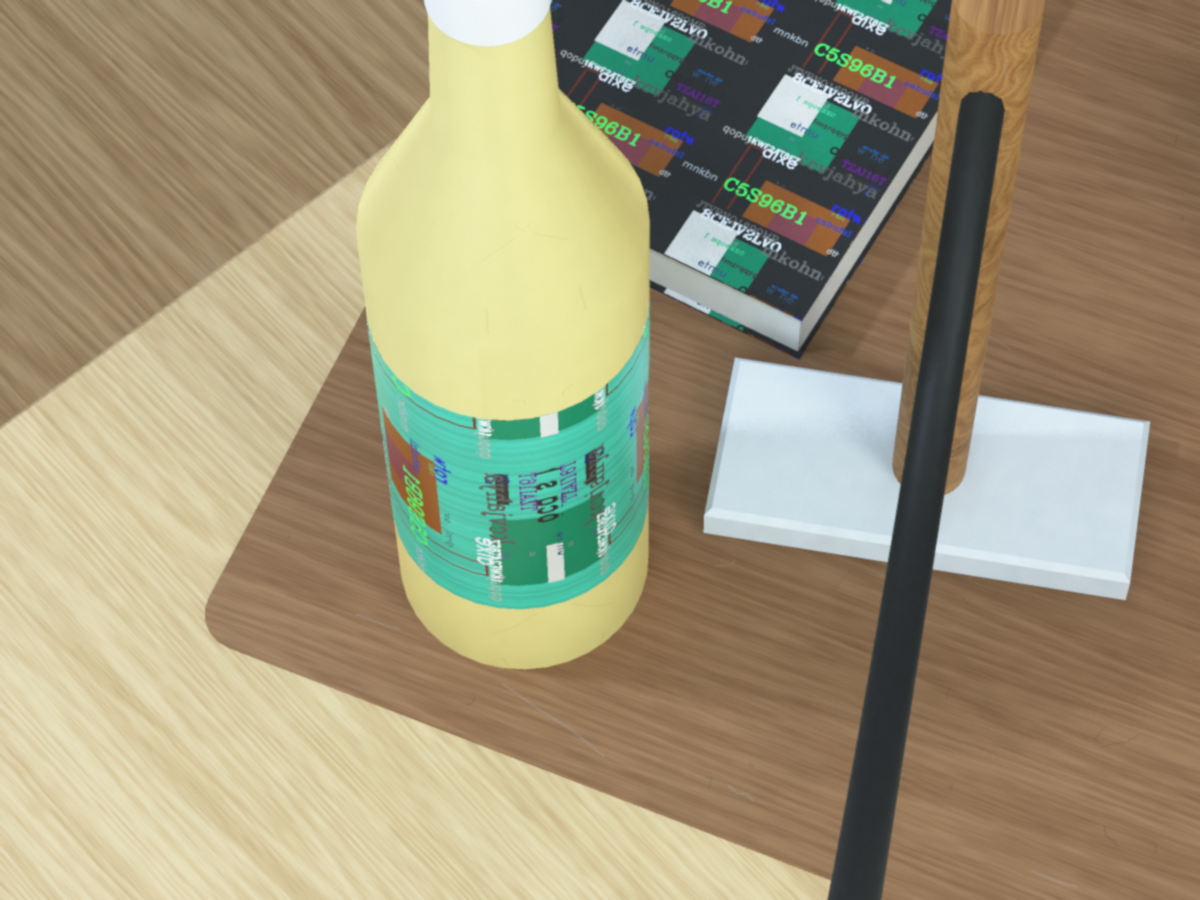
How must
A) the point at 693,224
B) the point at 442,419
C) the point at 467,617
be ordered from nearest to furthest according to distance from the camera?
the point at 442,419 < the point at 467,617 < the point at 693,224

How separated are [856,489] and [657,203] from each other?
0.116m

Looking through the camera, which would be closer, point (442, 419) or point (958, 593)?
point (442, 419)

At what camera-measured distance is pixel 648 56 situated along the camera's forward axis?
111.3 centimetres

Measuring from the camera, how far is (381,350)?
35.71 inches

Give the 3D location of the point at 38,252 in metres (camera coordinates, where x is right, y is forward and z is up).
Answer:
(-0.322, 1.969, 0.113)

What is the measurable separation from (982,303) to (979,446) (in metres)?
0.110

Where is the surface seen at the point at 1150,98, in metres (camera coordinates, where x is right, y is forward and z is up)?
(0.182, 1.132, 0.116)

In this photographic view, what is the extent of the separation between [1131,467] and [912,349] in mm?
104

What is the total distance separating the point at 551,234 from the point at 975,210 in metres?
0.111

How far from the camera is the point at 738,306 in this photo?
108.1 centimetres

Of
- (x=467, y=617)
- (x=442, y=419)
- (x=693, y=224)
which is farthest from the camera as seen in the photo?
(x=693, y=224)

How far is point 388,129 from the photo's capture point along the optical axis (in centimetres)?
200.9

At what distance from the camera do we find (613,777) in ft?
3.326

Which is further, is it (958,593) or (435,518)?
(958,593)

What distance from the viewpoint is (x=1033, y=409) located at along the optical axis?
3.467 ft

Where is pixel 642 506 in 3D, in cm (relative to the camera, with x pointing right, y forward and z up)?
(1.2, 99.6, -1.6)

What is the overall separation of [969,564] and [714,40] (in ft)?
0.655

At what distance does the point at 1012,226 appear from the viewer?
1.108 meters

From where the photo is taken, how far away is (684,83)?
110.7 centimetres

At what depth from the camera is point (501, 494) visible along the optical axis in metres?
0.936

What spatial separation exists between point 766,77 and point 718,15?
2.9 cm
